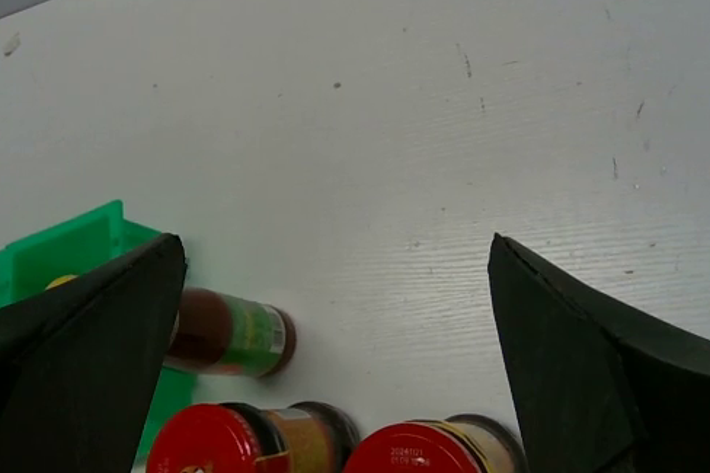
1. How far to go forward till I'm level with the green tray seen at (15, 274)?
[1] 147 mm
[2] 90 mm
[3] 388 mm
[4] 239 mm
[1]
2. Say whether the arm needs to shift left or right to align with the green tray.
[1] right
[2] left
[2]
